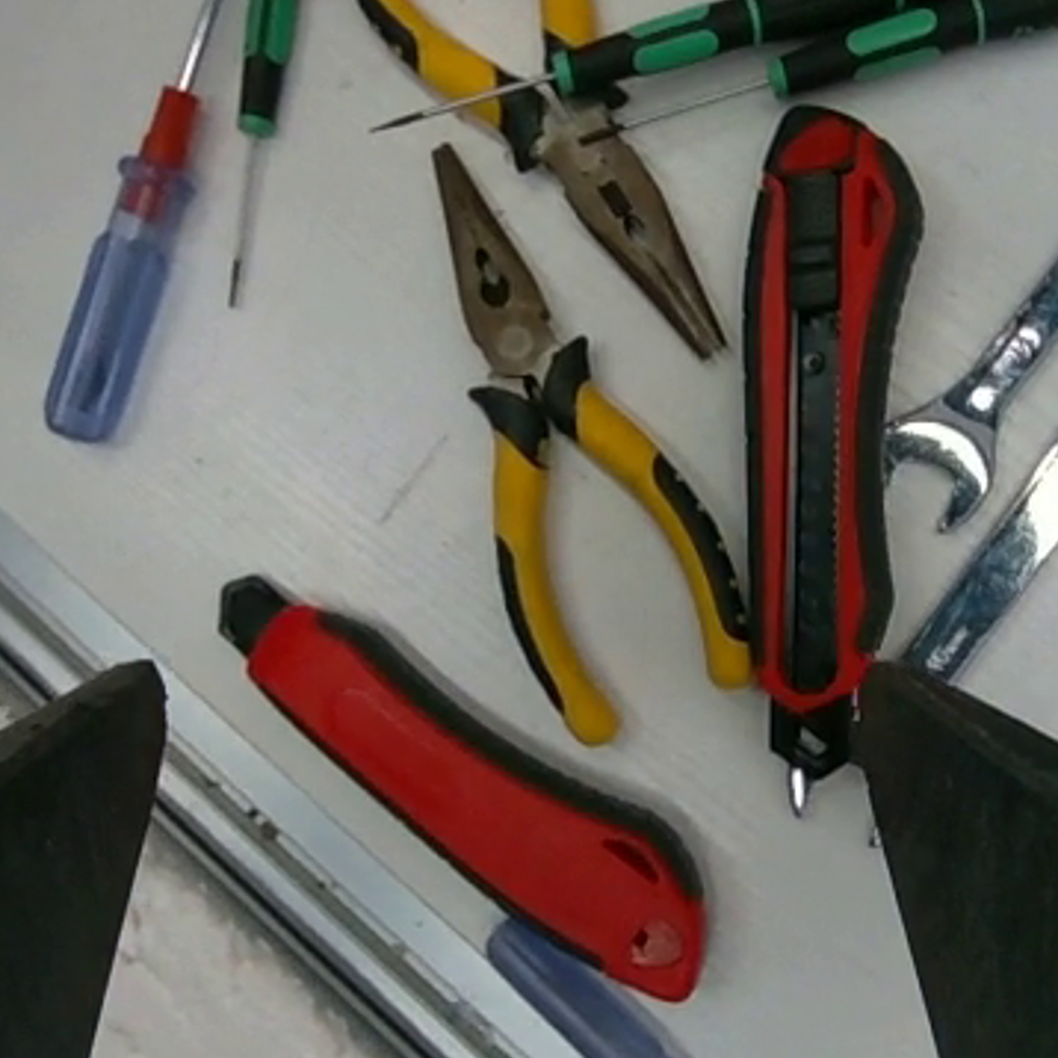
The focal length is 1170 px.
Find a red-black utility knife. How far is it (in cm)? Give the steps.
Pixel: (814, 418)
Opposite edges: (791, 767), (844, 115)
Apparent size = √((844 − 791)² + (767 − 115)²) = 654 px
Physical size ≈ 15.6 cm
Depth = focal length × physical size / apparent size = 1170 × 15.6 / 654 = 27.9 cm
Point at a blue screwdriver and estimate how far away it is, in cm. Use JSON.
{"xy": [125, 285], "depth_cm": 32.5}
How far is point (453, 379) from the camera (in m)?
0.315
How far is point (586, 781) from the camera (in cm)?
30.2
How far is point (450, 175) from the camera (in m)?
0.310
